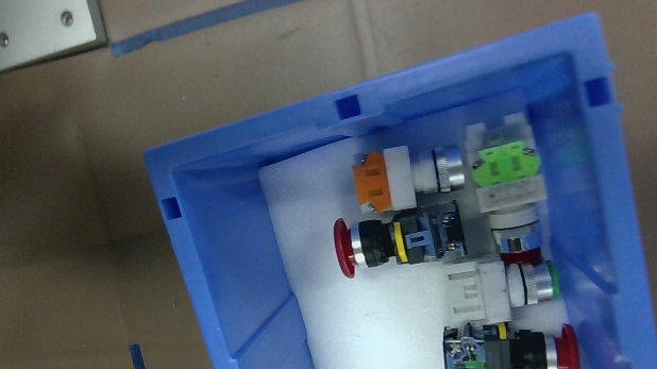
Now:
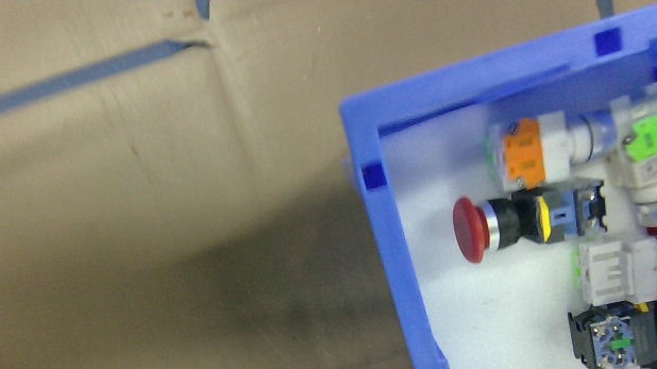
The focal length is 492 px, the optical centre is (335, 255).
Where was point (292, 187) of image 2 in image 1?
out of view
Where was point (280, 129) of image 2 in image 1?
out of view
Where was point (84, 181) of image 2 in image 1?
out of view
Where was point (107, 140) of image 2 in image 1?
out of view
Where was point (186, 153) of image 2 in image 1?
out of view
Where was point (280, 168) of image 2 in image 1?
out of view
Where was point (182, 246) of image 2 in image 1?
out of view
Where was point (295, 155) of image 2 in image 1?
out of view
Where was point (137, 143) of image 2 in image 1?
out of view
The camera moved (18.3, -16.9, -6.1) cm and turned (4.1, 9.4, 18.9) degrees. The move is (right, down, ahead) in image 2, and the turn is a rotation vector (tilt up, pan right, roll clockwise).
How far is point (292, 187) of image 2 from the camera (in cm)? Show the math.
In image 1: out of view, so can't triangulate
Depth ≈ 31.3 cm
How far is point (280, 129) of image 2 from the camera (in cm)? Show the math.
In image 1: out of view, so can't triangulate
Depth ≈ 30.6 cm
